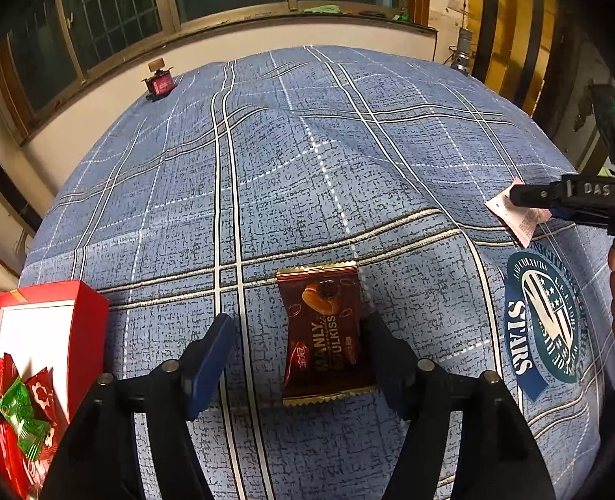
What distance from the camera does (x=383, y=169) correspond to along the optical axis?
0.154m

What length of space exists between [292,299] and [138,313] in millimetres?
105

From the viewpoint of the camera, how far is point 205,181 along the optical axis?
186 millimetres

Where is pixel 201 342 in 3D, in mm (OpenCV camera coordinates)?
(-43, 37, 87)

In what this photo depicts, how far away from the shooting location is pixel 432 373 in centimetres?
6.8

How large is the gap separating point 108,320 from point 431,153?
0.971 ft

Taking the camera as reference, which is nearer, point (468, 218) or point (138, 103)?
point (468, 218)

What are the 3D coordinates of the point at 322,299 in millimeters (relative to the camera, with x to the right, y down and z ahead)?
(7, 23, 109)

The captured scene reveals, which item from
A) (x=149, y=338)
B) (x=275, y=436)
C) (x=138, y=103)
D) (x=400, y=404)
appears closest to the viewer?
(x=400, y=404)

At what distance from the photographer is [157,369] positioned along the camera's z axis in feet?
0.219

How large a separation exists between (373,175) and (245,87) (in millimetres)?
236

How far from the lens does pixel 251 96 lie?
0.774 feet

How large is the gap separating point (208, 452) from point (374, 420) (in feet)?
0.279

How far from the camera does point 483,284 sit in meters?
0.118

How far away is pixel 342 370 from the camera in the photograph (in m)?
0.097

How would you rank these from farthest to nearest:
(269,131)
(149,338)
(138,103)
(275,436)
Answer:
(138,103)
(269,131)
(149,338)
(275,436)

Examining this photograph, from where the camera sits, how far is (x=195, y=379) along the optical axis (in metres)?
0.067

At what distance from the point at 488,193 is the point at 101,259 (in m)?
0.339

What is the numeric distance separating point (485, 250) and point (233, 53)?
4.094 ft

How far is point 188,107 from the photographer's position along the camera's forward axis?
24.6 centimetres

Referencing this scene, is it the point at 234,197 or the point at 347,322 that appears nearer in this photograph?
the point at 347,322

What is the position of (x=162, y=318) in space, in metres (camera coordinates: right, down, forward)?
(-0.088, 0.041, 0.125)

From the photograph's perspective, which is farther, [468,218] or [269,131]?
[269,131]
